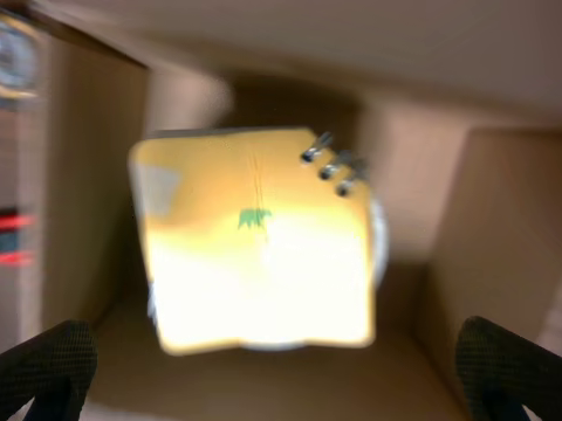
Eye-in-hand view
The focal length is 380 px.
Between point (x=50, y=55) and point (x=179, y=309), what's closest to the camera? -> point (x=50, y=55)
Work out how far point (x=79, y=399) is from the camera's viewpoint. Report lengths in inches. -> 3.5 inches
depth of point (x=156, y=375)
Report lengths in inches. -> 6.4 inches
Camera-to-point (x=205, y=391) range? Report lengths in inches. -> 6.3 inches
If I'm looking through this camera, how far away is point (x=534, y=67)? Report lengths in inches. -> 5.1 inches
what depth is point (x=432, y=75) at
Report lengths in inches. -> 4.7 inches
